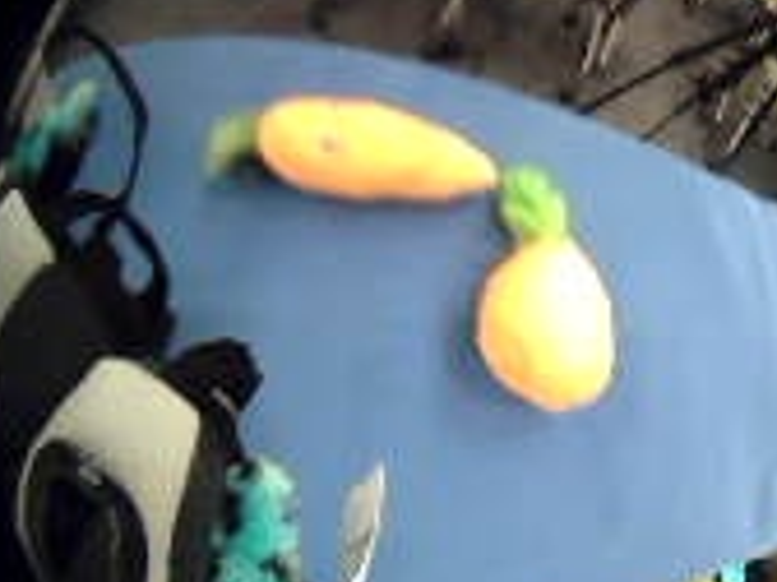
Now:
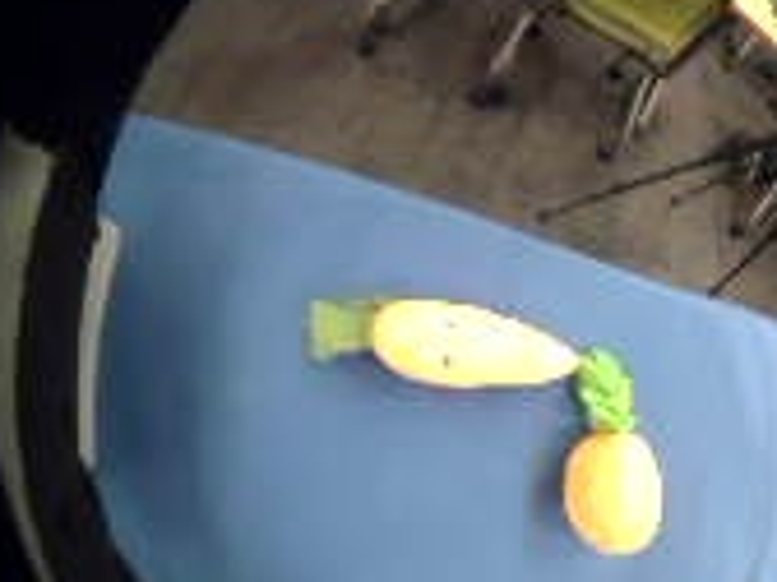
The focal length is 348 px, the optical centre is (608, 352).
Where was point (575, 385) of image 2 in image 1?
[498, 205]
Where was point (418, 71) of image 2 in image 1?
[371, 38]
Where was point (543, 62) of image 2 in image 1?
[496, 17]
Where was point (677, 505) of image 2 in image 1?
[648, 364]
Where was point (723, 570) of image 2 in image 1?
[728, 468]
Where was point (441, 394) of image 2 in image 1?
[340, 208]
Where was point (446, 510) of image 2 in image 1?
[329, 351]
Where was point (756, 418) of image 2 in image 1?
[743, 282]
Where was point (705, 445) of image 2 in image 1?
[682, 301]
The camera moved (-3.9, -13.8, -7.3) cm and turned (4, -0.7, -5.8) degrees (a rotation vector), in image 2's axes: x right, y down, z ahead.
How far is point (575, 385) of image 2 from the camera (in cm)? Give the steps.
Same point in image 1: (498, 205)
Lens distortion: too large to triangulate
Depth by eye ≈ 33.4 cm
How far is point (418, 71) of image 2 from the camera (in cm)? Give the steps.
Same point in image 1: (371, 38)
Lens distortion: too large to triangulate
Depth by eye ≈ 96.0 cm
